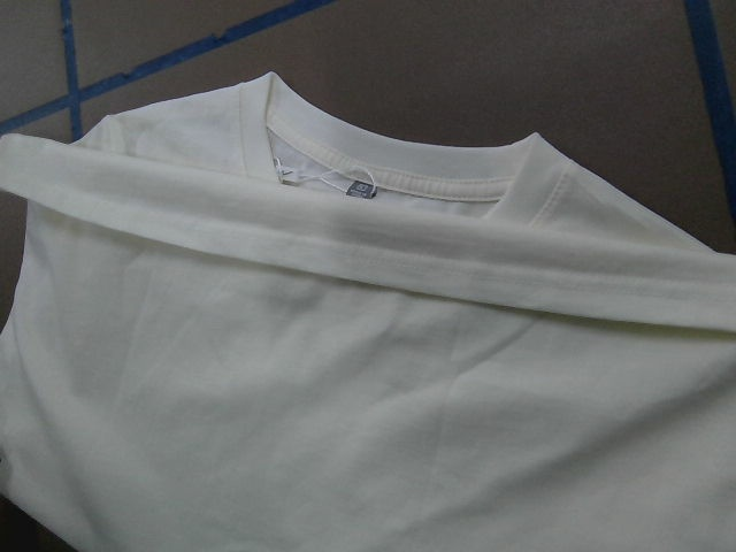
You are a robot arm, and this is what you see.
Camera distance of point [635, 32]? 25.5 centimetres
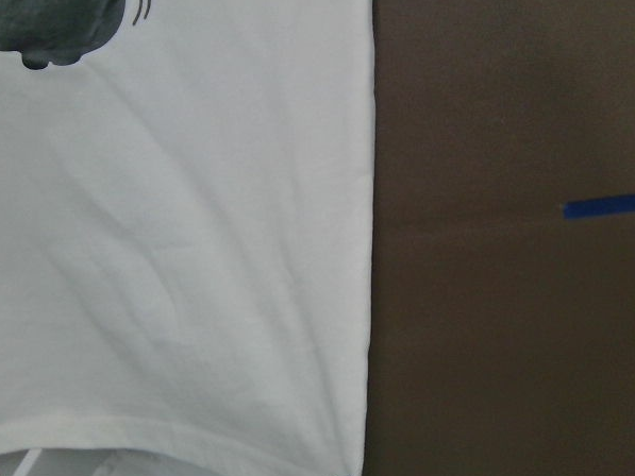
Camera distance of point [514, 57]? 26.5 centimetres
